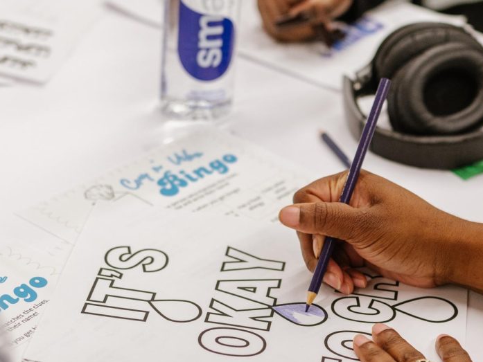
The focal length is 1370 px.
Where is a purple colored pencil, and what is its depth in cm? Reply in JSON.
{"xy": [349, 186], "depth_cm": 97.9}
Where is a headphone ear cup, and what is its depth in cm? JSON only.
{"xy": [416, 45], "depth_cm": 112.7}
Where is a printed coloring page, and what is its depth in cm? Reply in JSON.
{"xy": [222, 306], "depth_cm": 94.2}
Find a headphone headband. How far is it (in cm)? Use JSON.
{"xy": [431, 145], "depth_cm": 110.6}
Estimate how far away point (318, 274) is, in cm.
95.7
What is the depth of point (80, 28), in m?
1.289
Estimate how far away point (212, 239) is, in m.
1.007
